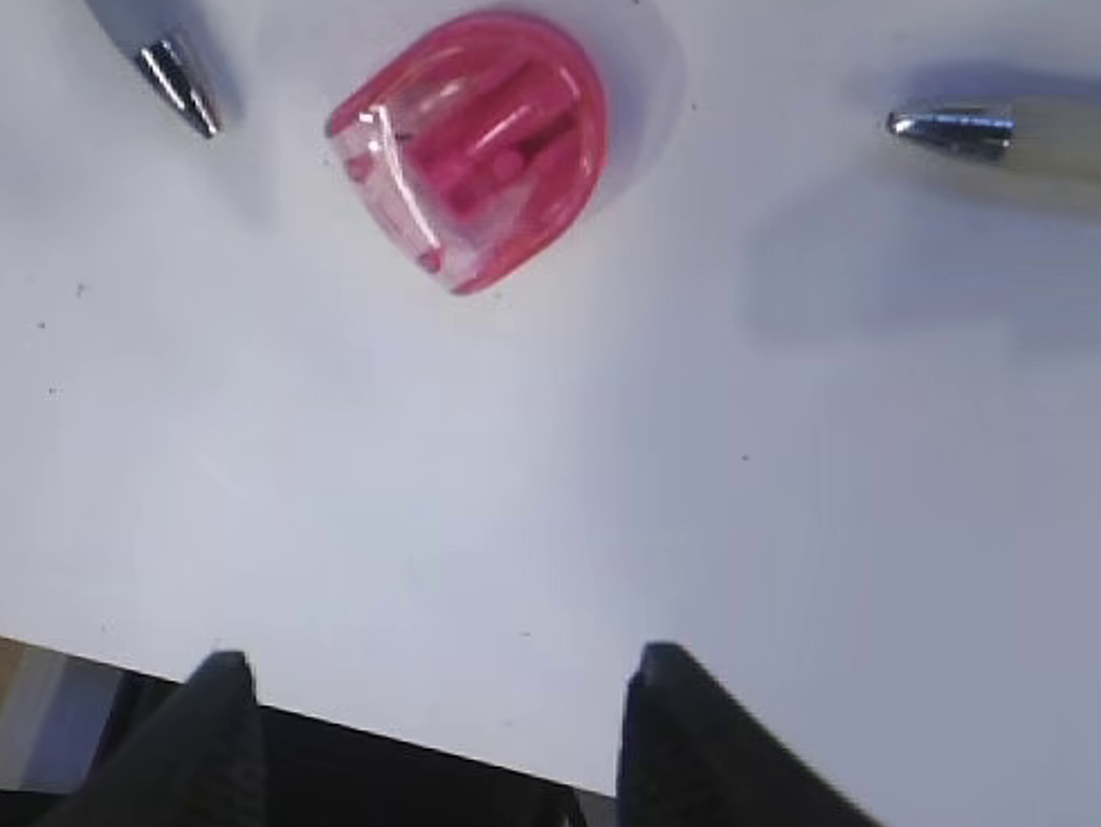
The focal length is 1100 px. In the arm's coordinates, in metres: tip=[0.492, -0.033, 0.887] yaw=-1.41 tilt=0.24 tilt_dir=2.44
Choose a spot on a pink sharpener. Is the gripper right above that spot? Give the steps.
Pink sharpener: pixel (468, 147)
Spot straight below the gripper: (517, 316)
Offset right in the image: about -0.008 m
Offset up in the image: about 0.034 m
Image right, in the arm's axes = (cos(yaw), sin(yaw)) = (cos(-1.41), sin(-1.41)) = (0.160, -0.987)
Image up, in the arm's axes = (-sin(yaw), cos(yaw)) = (0.987, 0.160)
Move = offset right * image right + offset up * image up = -0.008 * (0.160, -0.987) + 0.034 * (0.987, 0.160) = (0.032, 0.013) m
Goal = tip + move = (0.492, -0.033) + (0.032, 0.013) = (0.524, -0.020) m
Distance to move = sqrt(0.032^2 + 0.013^2) = 0.035 m
Lined up (within 0.02 m)? 0.035 >= 0.02, so no
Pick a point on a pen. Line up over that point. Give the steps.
Pen: pixel (1041, 135)
Spot straight below the gripper: (517, 316)
Offset right in the image: about 0.074 m
Offset up in the image: about 0.038 m
Image right, in the arm's axes = (cos(yaw), sin(yaw)) = (cos(-1.41), sin(-1.41)) = (0.160, -0.987)
Image up, in the arm's axes = (-sin(yaw), cos(yaw)) = (0.987, 0.160)
Move = offset right * image right + offset up * image up = 0.074 * (0.160, -0.987) + 0.038 * (0.987, 0.160) = (0.049, -0.067) m
Goal = tip + move = (0.492, -0.033) + (0.049, -0.067) = (0.541, -0.100) m
Distance to move = sqrt(0.049^2 + (-0.067)^2) = 0.083 m
Lined up already (within 0.02 m)? 0.083 >= 0.02, so no
